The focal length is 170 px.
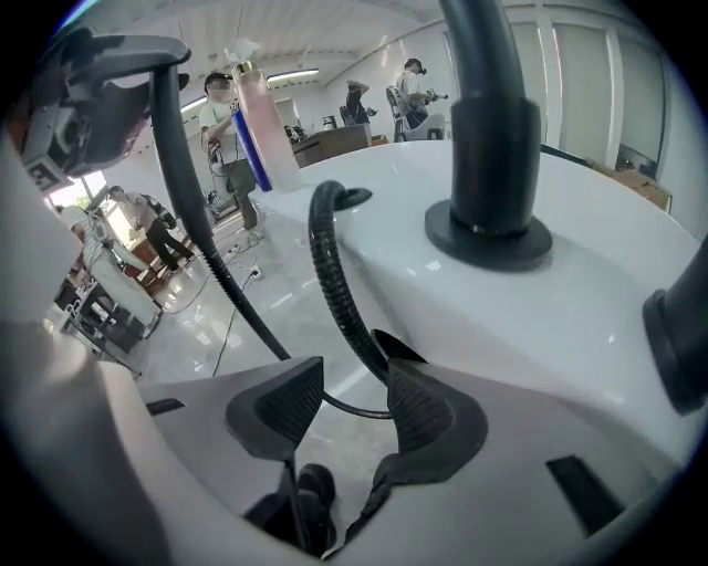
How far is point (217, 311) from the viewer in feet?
3.288

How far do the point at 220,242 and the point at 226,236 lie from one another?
197 mm

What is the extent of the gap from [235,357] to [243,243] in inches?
58.85

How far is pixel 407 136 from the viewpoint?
1323 millimetres

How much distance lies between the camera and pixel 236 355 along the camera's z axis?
71.7 centimetres

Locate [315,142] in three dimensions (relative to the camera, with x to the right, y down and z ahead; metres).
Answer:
(-0.307, -1.088, 1.099)

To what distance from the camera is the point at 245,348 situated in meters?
0.738

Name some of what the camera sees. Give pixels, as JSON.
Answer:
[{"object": "hose", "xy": [331, 289]}]

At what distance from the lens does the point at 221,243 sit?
2077mm

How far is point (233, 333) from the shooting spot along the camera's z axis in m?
0.827

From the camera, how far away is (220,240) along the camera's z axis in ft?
7.321

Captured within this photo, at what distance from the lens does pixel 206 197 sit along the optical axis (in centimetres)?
324.2

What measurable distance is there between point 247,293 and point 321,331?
0.695 metres

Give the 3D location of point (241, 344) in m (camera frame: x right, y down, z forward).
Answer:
(-0.601, 0.352, 0.761)

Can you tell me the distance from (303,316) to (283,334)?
131mm
